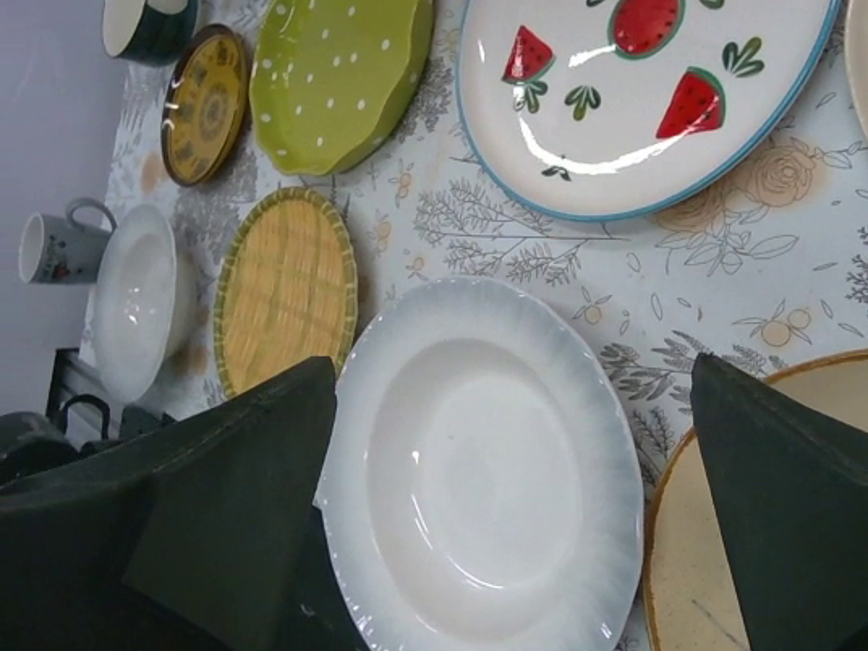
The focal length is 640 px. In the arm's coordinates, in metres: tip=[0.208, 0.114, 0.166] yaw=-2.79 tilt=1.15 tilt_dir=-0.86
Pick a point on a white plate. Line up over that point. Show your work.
White plate: at (480, 496)
Spot straight below the gripper: (733, 374)
Error right in the picture ≈ -0.140 m
Error up in the picture ≈ -0.063 m
Picture right, in the arm's axes = (cos(yaw), sin(yaw)) = (cos(-2.79), sin(-2.79)) = (-0.939, -0.344)
Picture up, in the arm's axes = (-sin(yaw), cos(yaw)) = (0.344, -0.939)
Move = error right × picture right + error up × picture up = -0.140 × (-0.939, -0.344) + (-0.063) × (0.344, -0.939) = (0.110, 0.107) m
New position = tip + move = (0.208, 0.114) + (0.110, 0.107) = (0.318, 0.221) m
Distance to move = √(0.110² + 0.107²) = 0.153 m
Lined up already (within 0.02 m)? 0.153 ≥ 0.02, so no
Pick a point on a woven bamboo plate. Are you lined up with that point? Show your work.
Woven bamboo plate: at (285, 293)
Spot straight below the gripper: (733, 374)
Error right in the picture ≈ -0.333 m
Error up in the picture ≈ 0.062 m
Picture right, in the arm's axes = (cos(yaw), sin(yaw)) = (cos(-2.79), sin(-2.79)) = (-0.939, -0.344)
Picture up, in the arm's axes = (-sin(yaw), cos(yaw)) = (0.344, -0.939)
Move = error right × picture right + error up × picture up = -0.333 × (-0.939, -0.344) + 0.062 × (0.344, -0.939) = (0.334, 0.056) m
New position = tip + move = (0.208, 0.114) + (0.334, 0.056) = (0.542, 0.170) m
Distance to move = √(0.334² + 0.056²) = 0.339 m
Lined up (within 0.02 m)? 0.339 ≥ 0.02, so no
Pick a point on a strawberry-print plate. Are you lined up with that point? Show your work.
Strawberry-print plate: at (645, 31)
Spot straight below the gripper: (733, 374)
Error right in the picture ≈ -0.033 m
Error up in the picture ≈ 0.165 m
Picture right, in the arm's axes = (cos(yaw), sin(yaw)) = (cos(-2.79), sin(-2.79)) = (-0.939, -0.344)
Picture up, in the arm's axes = (-sin(yaw), cos(yaw)) = (0.344, -0.939)
Move = error right × picture right + error up × picture up = -0.033 × (-0.939, -0.344) + 0.165 × (0.344, -0.939) = (0.088, -0.144) m
New position = tip + move = (0.208, 0.114) + (0.088, -0.144) = (0.296, -0.030) m
Distance to move = √(0.088² + (-0.144)²) = 0.169 m
Lined up (within 0.02 m)? 0.169 ≥ 0.02, so no
